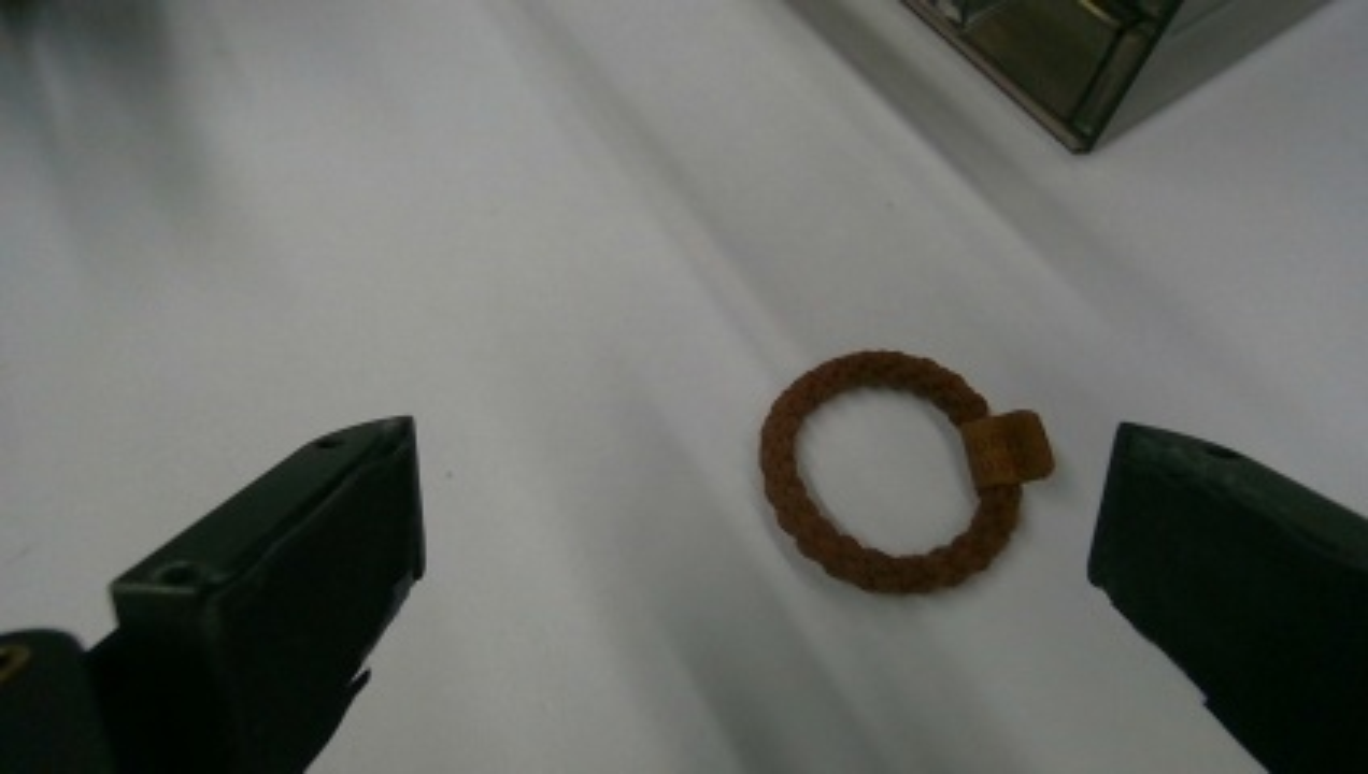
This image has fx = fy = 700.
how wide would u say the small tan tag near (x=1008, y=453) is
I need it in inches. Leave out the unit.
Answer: 0.6
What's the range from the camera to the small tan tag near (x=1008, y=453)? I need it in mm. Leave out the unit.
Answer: 140
